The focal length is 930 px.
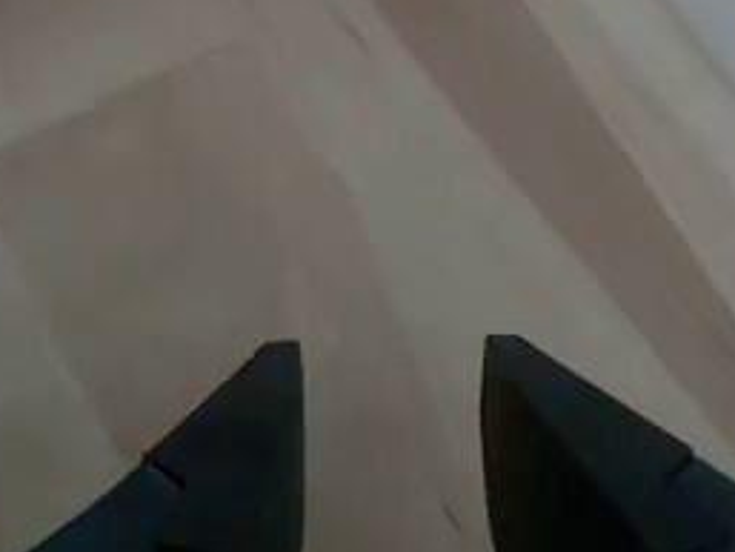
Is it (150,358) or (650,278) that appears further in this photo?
(650,278)

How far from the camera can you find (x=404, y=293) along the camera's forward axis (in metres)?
0.138

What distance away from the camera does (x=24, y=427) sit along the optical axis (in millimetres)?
119

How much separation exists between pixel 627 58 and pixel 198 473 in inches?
4.55

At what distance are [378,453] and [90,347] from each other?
42 millimetres

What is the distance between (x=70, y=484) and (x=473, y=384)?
58 millimetres

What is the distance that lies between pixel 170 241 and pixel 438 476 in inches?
1.96

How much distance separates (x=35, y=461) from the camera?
11.8cm

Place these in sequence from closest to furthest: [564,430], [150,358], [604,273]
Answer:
[564,430] → [150,358] → [604,273]

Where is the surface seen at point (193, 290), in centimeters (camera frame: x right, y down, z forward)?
(-2.5, 0.2, 12.9)

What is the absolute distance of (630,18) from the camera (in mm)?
160

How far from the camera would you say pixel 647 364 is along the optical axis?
0.478 feet

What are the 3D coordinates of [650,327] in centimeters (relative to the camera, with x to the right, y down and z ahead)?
(4.3, 0.8, 14.7)

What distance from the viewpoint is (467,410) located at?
0.447ft

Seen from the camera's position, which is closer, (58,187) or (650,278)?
(58,187)

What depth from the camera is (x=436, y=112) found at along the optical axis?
0.146 m

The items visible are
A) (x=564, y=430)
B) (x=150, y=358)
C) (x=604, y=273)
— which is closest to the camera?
(x=564, y=430)

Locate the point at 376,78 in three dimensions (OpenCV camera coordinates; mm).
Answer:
(1, -31, 144)

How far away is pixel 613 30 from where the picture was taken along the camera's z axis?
15.9 centimetres

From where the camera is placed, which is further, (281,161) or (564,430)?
(281,161)

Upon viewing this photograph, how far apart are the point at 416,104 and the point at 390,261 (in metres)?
0.026

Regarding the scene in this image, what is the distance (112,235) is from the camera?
0.128 meters

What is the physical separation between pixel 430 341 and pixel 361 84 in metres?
0.041
